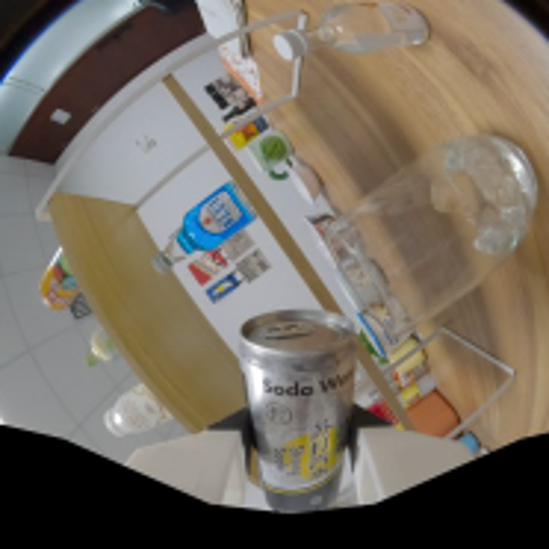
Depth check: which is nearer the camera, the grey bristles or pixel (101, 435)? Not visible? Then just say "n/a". n/a
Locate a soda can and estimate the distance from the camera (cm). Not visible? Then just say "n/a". (299, 408), 8.8 centimetres
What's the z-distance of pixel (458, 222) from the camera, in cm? ~8.0 centimetres.
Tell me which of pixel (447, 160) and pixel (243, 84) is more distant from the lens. Pixel (243, 84).
